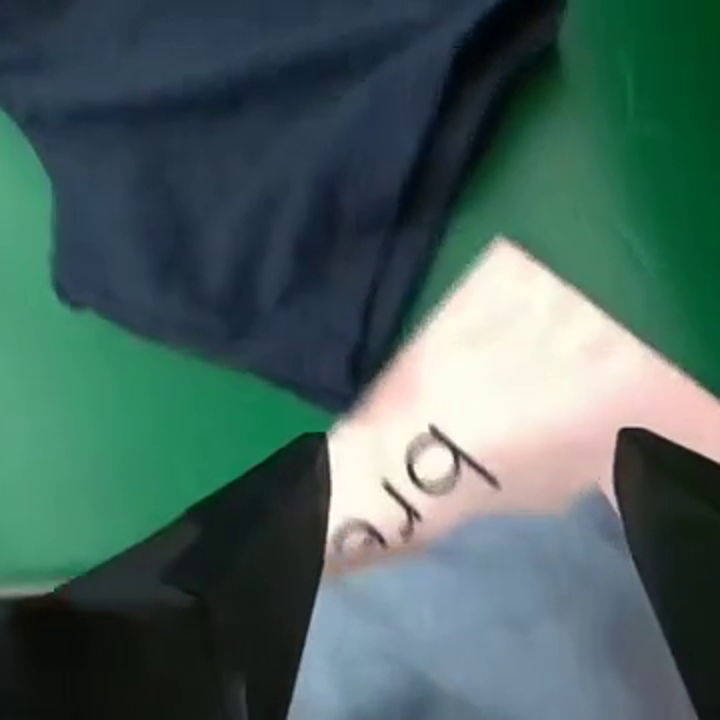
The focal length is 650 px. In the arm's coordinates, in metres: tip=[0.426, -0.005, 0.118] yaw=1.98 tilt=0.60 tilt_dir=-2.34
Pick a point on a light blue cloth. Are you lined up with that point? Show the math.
Light blue cloth: at (489, 621)
Going straight down, the gripper lands at: (523, 479)
Gap right in the image ≈ -0.005 m
Gap up in the image ≈ -0.036 m
Image right, in the arm's axes = (cos(yaw), sin(yaw)) = (cos(1.98), sin(1.98)) = (-0.398, 0.917)
Image up, in the arm's axes = (-sin(yaw), cos(yaw)) = (-0.917, -0.398)
Move = gap right * image right + gap up * image up = -0.005 * (-0.398, 0.917) + (-0.036) * (-0.917, -0.398) = (0.035, 0.010) m
New position = tip + move = (0.426, -0.005) + (0.035, 0.010) = (0.461, 0.005) m
Distance to move = sqrt(0.035^2 + 0.010^2) = 0.036 m
Lined up (within 0.02 m)? 0.036 >= 0.02, so no
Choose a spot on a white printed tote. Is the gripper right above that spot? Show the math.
White printed tote: at (465, 381)
Going straight down, the gripper lands at: (523, 479)
Gap right in the image ≈ -0.019 m
Gap up in the image ≈ 0.033 m
Image right, in the arm's axes = (cos(yaw), sin(yaw)) = (cos(1.98), sin(1.98)) = (-0.398, 0.917)
Image up, in the arm's axes = (-sin(yaw), cos(yaw)) = (-0.917, -0.398)
Move = gap right * image right + gap up * image up = -0.019 * (-0.398, 0.917) + 0.033 * (-0.917, -0.398) = (-0.023, -0.031) m
New position = tip + move = (0.426, -0.005) + (-0.023, -0.031) = (0.403, -0.036) m
Distance to move = sqrt((-0.023)^2 + (-0.031)^2) = 0.039 m
Lined up (within 0.02 m)? 0.039 >= 0.02, so no
